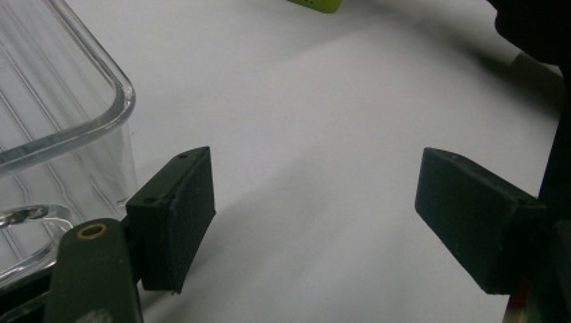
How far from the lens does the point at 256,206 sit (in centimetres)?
13.6

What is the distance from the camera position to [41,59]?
141 millimetres

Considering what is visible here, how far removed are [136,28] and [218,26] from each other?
0.051 m

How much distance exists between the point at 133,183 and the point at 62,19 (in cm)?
11.0

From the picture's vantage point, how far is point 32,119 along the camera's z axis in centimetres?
12.3

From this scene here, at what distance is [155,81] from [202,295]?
0.364 feet

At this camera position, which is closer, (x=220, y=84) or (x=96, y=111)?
(x=96, y=111)

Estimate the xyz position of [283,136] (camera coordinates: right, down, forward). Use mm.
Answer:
(0, -14, 163)

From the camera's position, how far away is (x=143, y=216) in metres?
0.064

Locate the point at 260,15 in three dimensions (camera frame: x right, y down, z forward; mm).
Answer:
(-18, -110, 218)

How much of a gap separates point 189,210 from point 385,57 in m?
0.221

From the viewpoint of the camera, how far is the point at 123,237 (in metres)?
0.061

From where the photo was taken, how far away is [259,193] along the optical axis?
14.0 centimetres

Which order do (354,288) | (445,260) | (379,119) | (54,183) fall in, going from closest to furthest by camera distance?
(54,183) < (354,288) < (445,260) < (379,119)

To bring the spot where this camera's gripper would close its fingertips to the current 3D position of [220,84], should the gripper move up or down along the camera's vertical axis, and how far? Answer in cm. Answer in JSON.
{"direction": "up", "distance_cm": 5.1}

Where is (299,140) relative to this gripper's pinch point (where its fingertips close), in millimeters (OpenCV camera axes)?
(-2, -18, 53)

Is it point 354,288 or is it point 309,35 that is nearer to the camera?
point 354,288

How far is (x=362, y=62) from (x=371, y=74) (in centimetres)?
1.3

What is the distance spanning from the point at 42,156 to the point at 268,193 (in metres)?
0.095

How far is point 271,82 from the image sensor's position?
0.183 metres

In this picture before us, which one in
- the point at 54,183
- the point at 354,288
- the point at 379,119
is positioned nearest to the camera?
the point at 54,183

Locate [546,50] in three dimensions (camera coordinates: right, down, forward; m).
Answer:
(0.232, -0.098, 0.256)

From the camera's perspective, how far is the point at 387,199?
163 mm

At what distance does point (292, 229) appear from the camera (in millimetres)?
136

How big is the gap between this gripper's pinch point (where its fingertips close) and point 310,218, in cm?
3.6

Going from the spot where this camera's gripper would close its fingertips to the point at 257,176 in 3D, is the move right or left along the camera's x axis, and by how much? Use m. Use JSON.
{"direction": "left", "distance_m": 0.024}

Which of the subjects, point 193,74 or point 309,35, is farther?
point 309,35
